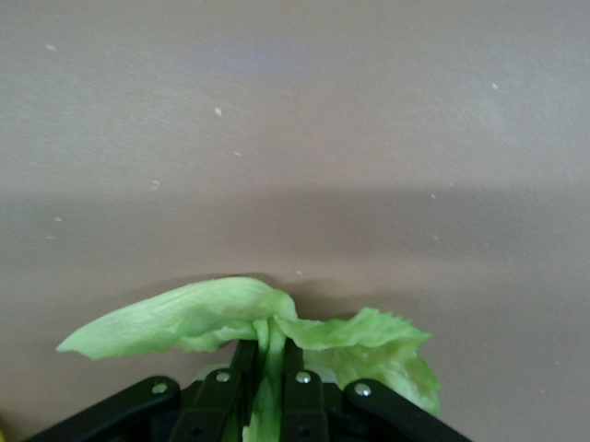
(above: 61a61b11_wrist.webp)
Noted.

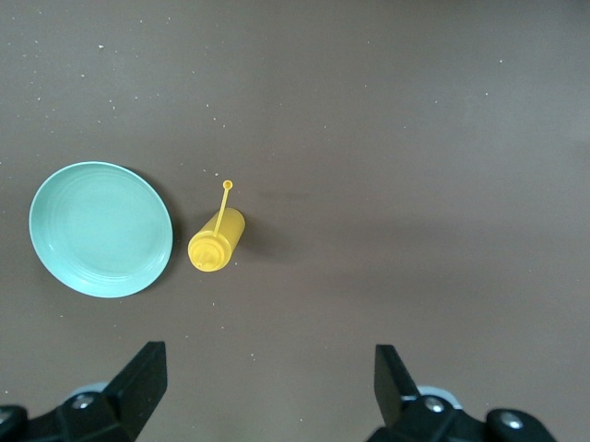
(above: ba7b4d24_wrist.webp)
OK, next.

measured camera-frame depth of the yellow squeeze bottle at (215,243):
38.6 cm
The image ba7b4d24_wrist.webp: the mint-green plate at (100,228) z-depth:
52.0 cm
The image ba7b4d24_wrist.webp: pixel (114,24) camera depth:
46.6 cm
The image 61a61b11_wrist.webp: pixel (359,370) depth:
14.6 cm
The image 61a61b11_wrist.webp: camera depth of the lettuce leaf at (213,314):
14.6 cm
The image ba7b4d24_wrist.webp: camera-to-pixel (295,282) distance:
55.4 cm
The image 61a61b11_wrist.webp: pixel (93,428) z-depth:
9.3 cm
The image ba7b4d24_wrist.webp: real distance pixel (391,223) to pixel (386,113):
16.0 cm
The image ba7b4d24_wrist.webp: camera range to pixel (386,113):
50.2 cm
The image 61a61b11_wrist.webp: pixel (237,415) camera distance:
11.1 cm
